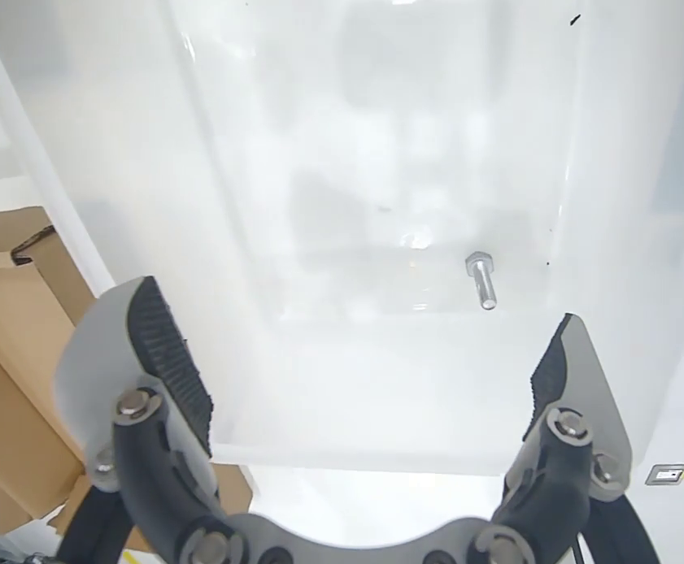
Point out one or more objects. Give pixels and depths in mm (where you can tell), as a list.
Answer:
- clear bin (663, 105)
- bolt (482, 279): 196 mm

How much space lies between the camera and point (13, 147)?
0.230m

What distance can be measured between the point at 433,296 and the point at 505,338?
55mm

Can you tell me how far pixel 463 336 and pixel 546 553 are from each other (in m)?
0.185

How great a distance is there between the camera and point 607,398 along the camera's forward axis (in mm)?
89

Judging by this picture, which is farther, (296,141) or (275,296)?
(275,296)

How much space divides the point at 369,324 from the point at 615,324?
0.146 meters

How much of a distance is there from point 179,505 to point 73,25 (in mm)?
226

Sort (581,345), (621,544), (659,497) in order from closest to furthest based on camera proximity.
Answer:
(621,544)
(581,345)
(659,497)

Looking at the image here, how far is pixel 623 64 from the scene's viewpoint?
154 mm

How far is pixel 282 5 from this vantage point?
16.7cm

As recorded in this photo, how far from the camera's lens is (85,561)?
6.9 centimetres

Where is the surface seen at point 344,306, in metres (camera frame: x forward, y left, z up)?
(0.245, -0.002, -0.016)

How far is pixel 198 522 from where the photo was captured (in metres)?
0.064

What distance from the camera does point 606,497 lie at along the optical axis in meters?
0.073

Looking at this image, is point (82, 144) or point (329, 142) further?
point (82, 144)

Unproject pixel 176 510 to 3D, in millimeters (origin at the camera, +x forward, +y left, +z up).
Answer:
(67, 29, -41)

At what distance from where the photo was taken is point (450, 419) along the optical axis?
0.284m
